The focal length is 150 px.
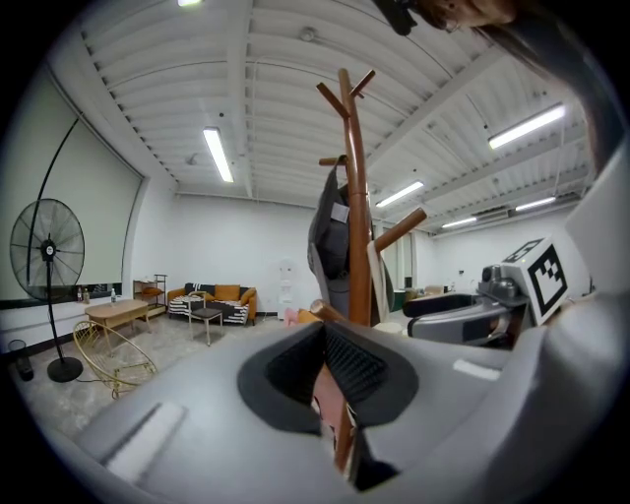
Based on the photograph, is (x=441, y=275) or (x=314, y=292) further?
(x=441, y=275)

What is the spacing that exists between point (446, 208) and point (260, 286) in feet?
17.048

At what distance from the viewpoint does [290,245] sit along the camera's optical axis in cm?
334.8

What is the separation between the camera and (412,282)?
4348 mm

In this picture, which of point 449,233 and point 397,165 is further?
point 449,233

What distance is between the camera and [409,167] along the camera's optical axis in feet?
7.060

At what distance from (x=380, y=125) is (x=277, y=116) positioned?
1.272 metres

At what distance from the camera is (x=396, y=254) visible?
4371 millimetres

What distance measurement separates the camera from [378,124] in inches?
56.47

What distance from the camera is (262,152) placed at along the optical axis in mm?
1981

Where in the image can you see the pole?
(357, 218)

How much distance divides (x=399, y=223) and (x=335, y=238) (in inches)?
4.09

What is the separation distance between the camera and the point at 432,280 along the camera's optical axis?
4415 mm

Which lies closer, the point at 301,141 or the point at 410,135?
the point at 410,135

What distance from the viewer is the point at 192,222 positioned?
106.31 inches

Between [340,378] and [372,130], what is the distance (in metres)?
2.305

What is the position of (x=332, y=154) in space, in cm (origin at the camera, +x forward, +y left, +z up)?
(206.2, -22.4, 150.0)

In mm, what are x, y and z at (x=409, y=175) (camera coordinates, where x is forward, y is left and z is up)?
(2361, -1717, 1408)
